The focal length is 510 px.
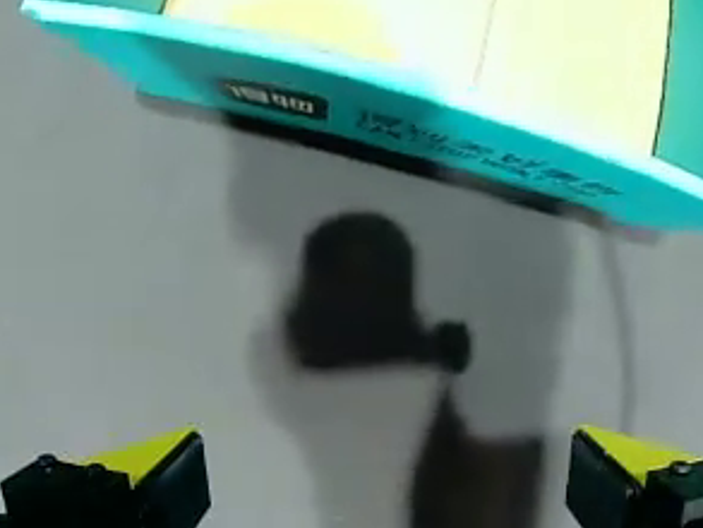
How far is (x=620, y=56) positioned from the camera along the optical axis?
0.301 m

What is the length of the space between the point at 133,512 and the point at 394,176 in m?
0.260

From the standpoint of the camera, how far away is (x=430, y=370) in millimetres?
324

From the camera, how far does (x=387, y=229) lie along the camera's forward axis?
31.4cm

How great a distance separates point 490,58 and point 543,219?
0.111 metres

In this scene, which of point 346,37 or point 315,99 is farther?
point 346,37

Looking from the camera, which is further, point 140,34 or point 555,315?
point 555,315

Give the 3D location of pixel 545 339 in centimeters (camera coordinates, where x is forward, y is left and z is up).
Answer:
(32.5, -13.1, -5.2)

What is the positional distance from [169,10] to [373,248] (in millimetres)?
205

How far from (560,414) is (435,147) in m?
0.213

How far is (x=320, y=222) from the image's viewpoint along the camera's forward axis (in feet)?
1.023

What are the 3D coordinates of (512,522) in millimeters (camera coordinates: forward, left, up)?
(339, -119, -198)

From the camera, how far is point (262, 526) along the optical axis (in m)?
0.330

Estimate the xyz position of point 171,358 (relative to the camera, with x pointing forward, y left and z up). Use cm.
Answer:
(31.7, 11.9, -6.2)

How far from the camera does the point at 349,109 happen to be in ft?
0.717

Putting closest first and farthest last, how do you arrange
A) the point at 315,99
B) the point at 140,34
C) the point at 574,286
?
1. the point at 140,34
2. the point at 315,99
3. the point at 574,286

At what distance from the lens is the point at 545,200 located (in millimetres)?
315

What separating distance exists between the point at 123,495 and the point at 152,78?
0.741 feet

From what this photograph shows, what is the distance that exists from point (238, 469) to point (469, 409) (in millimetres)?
163

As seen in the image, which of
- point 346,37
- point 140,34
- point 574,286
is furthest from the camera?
point 574,286

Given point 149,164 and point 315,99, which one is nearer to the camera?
point 315,99

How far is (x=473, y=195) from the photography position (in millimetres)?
313

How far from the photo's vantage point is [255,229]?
31.1 cm
